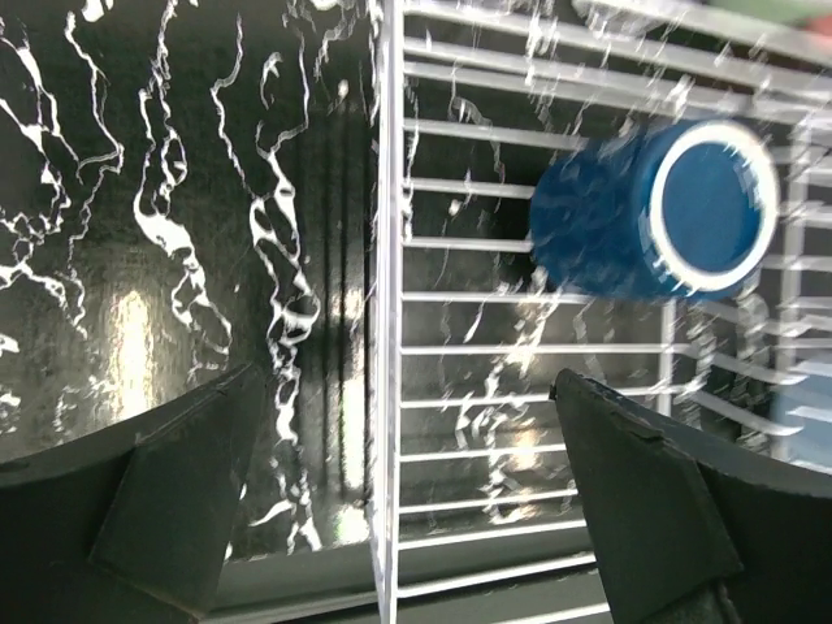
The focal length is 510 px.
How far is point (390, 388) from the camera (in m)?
0.206
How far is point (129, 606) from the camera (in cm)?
8.1
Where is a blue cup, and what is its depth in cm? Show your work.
Position in the image: (654, 213)
Opposite edges: (654, 129), (654, 297)
Span in the image = 297 − 129 = 168 px
True span ≈ 7.4 cm
Distance from the camera = focal length × true span ÷ span in the image = 510 × 7.4 ÷ 168 = 22.5 cm
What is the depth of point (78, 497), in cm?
6.8
